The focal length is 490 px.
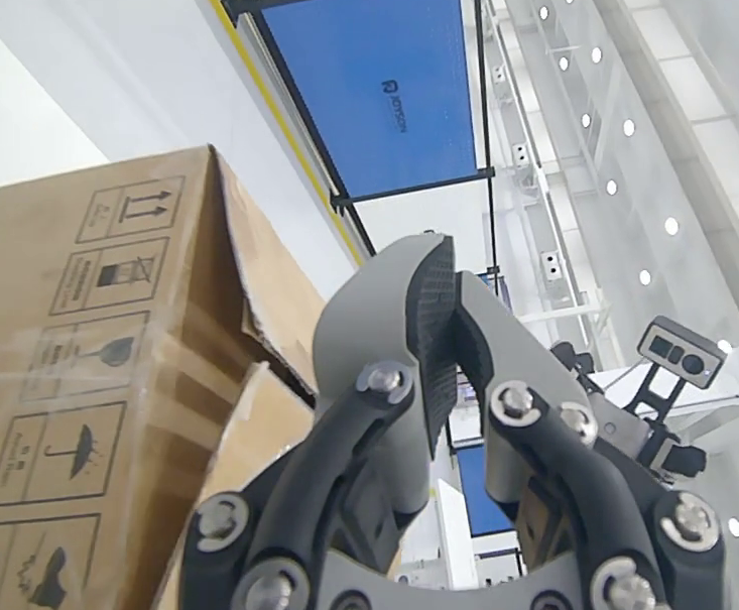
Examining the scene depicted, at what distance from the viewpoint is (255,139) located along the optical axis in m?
2.343

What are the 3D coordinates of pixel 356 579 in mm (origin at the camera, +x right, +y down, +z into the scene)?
(-2, 37, 68)

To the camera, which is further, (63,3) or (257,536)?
(63,3)

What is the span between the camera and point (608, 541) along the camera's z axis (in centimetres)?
6.4

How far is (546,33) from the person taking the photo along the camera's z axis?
694.1 centimetres

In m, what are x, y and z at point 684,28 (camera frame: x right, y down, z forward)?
(3.862, -3.454, 5.169)

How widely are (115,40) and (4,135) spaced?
1.416 metres

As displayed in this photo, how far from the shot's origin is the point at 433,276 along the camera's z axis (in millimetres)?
113

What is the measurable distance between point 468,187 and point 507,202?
11.026ft

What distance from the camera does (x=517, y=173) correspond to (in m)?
6.407

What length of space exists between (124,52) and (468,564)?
2.207m

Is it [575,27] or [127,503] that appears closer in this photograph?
[127,503]

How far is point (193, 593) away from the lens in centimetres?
7.2

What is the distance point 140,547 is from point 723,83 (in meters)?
6.910

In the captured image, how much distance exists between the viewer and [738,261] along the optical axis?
5090mm

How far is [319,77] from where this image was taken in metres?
2.560

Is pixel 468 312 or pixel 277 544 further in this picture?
pixel 468 312

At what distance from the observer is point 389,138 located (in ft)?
9.626

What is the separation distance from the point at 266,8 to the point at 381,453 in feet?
8.539

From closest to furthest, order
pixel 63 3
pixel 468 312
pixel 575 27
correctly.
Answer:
pixel 468 312 < pixel 63 3 < pixel 575 27

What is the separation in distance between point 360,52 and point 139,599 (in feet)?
8.638

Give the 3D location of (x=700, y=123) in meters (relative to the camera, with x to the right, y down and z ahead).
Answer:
(3.864, -2.141, 4.976)

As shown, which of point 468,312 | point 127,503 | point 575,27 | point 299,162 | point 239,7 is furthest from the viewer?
point 575,27
